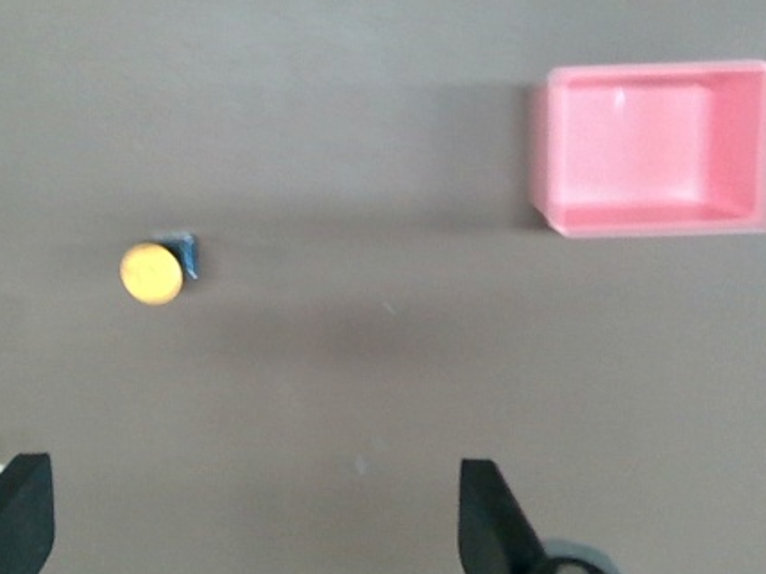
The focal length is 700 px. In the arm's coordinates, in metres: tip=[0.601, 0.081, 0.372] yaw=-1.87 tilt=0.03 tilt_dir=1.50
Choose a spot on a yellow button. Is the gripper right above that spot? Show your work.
Yellow button: pixel (151, 274)
Spot straight below the gripper: (304, 241)
Error right in the picture ~ -0.102 m
Error up in the picture ~ -0.011 m
Picture right, in the arm's axes = (cos(yaw), sin(yaw)) = (cos(-1.87), sin(-1.87)) = (-0.295, -0.956)
Picture up, in the arm's axes = (-sin(yaw), cos(yaw)) = (0.956, -0.295)
Move = error right * picture right + error up * picture up = -0.102 * (-0.295, -0.956) + (-0.011) * (0.956, -0.295) = (0.020, 0.101) m
Target = tip + move = (0.601, 0.081) + (0.020, 0.101) = (0.621, 0.182) m
Distance to move = sqrt(0.020**2 + 0.101**2) = 0.103 m
Lined up (within 0.02 m)? 0.103 >= 0.02, so no
